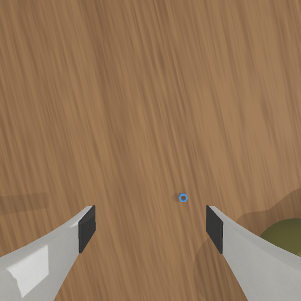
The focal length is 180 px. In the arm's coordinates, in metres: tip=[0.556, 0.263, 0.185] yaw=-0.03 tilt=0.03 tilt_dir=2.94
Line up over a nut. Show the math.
Nut: at (185, 199)
Where the gripper would land: (153, 183)
Error right in the picture ~ 0.039 m
Error up in the picture ~ -0.018 m
Picture right, in the arm's axes = (cos(yaw), sin(yaw)) = (cos(-0.03), sin(-0.03)) = (1.000, -0.030)
Picture up, in the arm's axes = (-sin(yaw), cos(yaw)) = (0.030, 1.000)
Move = error right * picture right + error up * picture up = 0.039 * (1.000, -0.030) + (-0.018) * (0.030, 1.000) = (0.038, -0.019) m
Target = tip + move = (0.556, 0.263) + (0.038, -0.019) = (0.594, 0.244) m
Length of the move = sqrt(0.038**2 + (-0.019)**2) = 0.042 m
Lined up already (within 0.02 m)? 0.042 >= 0.02, so no
